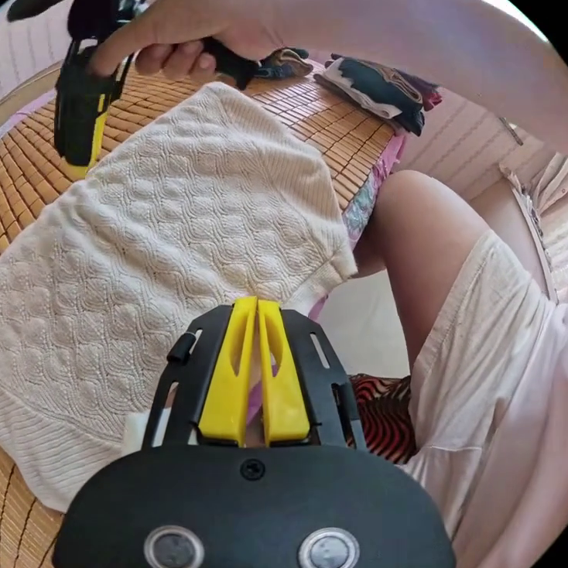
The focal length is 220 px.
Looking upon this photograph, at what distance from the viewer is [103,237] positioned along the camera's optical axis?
0.183 metres

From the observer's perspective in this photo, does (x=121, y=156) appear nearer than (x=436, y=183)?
Yes

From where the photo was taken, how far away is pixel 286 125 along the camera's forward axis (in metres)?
0.389

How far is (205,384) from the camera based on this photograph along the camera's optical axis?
0.068 m

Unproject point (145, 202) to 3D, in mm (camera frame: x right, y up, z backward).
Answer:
(-156, 97, -208)

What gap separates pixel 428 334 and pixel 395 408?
0.121m

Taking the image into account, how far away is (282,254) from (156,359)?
0.173 meters

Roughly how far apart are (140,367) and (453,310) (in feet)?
1.113

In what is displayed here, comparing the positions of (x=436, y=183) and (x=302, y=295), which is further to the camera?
(x=436, y=183)

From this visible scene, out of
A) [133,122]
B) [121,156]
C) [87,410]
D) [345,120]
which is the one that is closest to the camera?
[87,410]

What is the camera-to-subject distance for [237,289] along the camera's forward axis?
0.222 m

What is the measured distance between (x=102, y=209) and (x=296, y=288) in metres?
0.242

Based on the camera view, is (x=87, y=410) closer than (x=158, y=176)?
Yes

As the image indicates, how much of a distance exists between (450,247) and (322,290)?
0.639ft

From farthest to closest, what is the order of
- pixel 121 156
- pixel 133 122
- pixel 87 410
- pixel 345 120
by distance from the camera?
1. pixel 345 120
2. pixel 133 122
3. pixel 121 156
4. pixel 87 410

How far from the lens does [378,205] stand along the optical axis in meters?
0.389

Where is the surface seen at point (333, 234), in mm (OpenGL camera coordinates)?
(65, 63, -276)

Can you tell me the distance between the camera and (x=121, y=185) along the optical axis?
20.0cm

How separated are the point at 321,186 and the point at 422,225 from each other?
0.166 m

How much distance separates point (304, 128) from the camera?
1.312 ft

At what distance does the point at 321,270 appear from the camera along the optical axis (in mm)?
259

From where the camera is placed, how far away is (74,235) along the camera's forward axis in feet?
0.553

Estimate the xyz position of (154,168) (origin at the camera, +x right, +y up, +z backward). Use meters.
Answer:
(-0.154, 0.145, -0.216)
